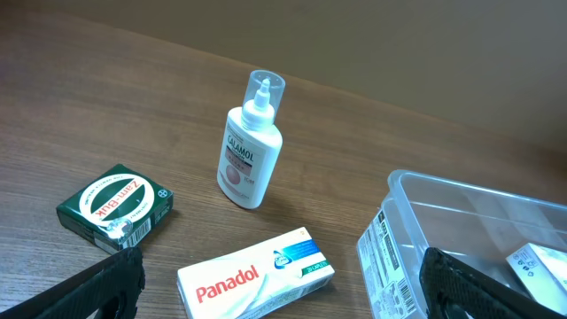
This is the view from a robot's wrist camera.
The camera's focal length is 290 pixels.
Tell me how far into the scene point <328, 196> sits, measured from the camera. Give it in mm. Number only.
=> 359
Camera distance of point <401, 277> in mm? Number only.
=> 220
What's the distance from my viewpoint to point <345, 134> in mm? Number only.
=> 486
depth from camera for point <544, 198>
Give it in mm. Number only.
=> 521
